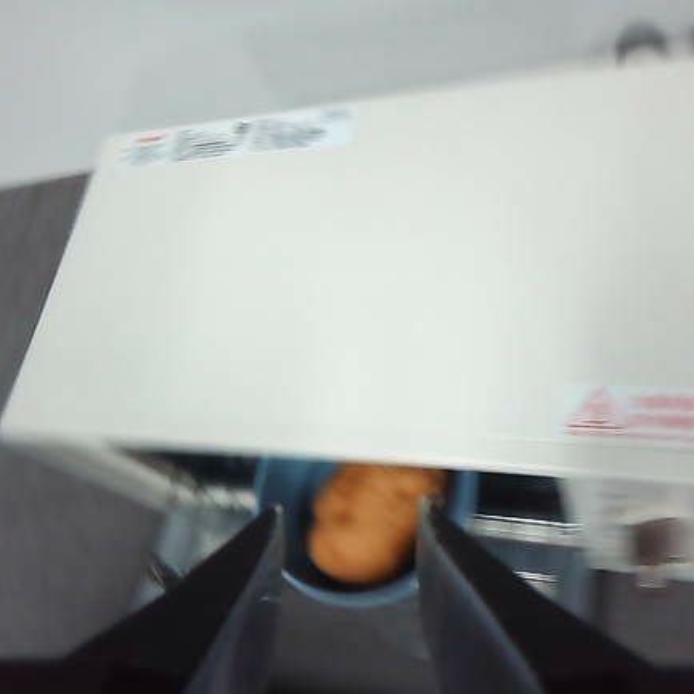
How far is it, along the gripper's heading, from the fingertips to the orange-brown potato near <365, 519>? 0.188 metres.
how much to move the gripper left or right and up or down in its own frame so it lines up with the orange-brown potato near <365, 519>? Right: 0.004 metres and down: 0.117 metres.
